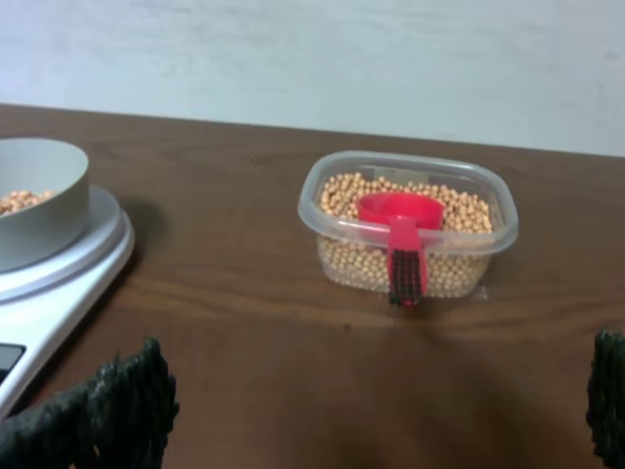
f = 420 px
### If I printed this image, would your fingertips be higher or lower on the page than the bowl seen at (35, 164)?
Lower.

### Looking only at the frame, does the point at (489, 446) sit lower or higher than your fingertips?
Lower.

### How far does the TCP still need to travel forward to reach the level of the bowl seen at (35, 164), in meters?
~0.237m.

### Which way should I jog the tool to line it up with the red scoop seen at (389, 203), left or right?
Right.

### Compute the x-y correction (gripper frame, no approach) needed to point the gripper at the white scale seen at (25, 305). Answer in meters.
Left 0.224m, then down 0.083m.

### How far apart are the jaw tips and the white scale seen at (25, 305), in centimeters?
~28.3cm.

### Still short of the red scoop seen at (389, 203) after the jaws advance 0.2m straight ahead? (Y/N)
Y.

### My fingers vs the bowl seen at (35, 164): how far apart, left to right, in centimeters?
Left 25.8cm.

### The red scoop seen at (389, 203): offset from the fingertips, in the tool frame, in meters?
Right 0.012m, then down 0.047m, then forward 0.242m.

